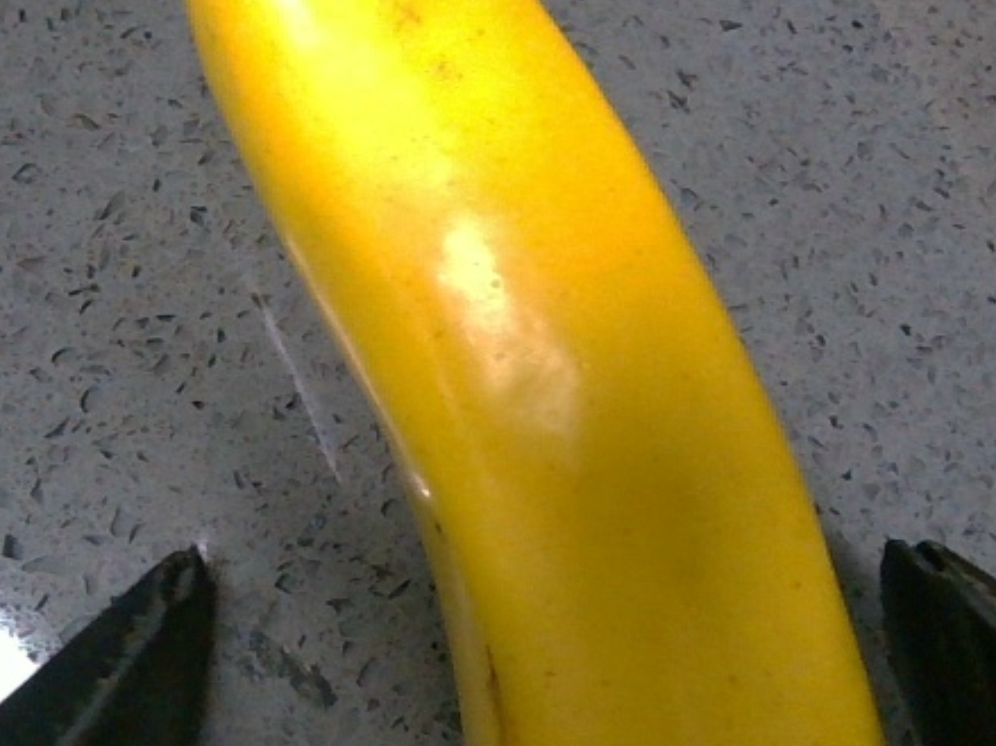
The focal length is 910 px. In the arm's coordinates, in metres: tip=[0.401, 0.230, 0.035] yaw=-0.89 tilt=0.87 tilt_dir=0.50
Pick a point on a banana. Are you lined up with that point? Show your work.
Banana: pixel (554, 384)
Where the gripper would land if lowered straight down: (514, 576)
Error right in the image: about -0.006 m, after correcting for the viewing angle (in raw pixels, the point is right of the landing spot)
Error up in the image: about 0.012 m
Image right, in the arm's axes = (cos(yaw), sin(yaw)) = (cos(-0.89), sin(-0.89)) = (0.629, -0.777)
Image up, in the arm's axes = (-sin(yaw), cos(yaw)) = (0.777, 0.629)
Move = error right * image right + error up * image up = -0.006 * (0.629, -0.777) + 0.012 * (0.777, 0.629) = (0.006, 0.012) m
New position = tip + move = (0.401, 0.230) + (0.006, 0.012) = (0.407, 0.242) m
Length of the move = sqrt(0.006^2 + 0.012^2) = 0.013 m
Lined up (within 0.02 m)? 0.013 < 0.02, so yes
